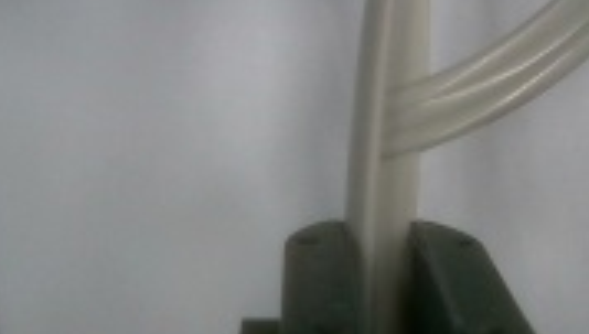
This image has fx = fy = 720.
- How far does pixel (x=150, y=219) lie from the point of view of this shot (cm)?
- 13.9 cm
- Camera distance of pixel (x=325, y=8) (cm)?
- 14.0 cm
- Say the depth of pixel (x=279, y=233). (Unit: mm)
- 136 mm
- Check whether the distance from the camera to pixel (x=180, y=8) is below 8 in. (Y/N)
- Y
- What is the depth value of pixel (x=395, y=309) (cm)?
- 8.8 cm
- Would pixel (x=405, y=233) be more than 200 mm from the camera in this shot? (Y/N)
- N
